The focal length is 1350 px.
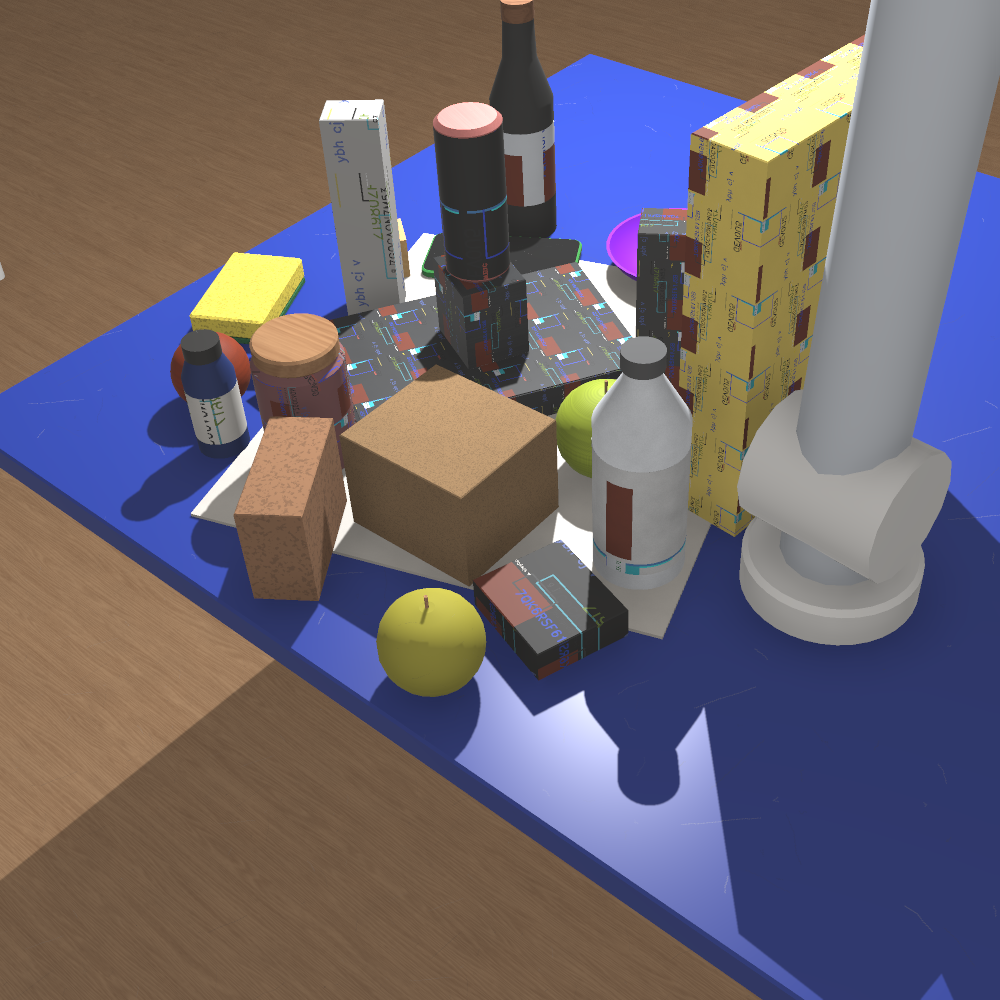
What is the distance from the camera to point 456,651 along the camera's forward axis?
0.87 meters

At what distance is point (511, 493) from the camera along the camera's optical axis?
97.5cm

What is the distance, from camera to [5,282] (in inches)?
108.12

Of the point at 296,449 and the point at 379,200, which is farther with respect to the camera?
the point at 379,200

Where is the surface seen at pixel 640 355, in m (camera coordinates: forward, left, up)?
(0.867, -0.090, 0.093)

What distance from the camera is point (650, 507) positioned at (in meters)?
0.92

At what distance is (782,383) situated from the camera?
94.7 cm

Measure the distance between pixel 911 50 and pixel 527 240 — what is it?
0.65 meters

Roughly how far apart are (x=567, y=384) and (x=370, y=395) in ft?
0.53

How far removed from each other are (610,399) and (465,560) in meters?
0.16

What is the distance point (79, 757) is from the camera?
6.031 feet

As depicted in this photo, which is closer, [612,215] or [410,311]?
[410,311]

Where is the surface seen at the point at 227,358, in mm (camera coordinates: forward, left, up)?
(1073, 216, 112)

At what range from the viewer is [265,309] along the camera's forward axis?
4.008ft

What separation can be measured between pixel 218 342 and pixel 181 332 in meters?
0.21

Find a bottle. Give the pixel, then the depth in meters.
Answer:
(213, 396), 1.064 meters

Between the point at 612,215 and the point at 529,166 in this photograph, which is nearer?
the point at 529,166

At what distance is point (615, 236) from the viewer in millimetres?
1283
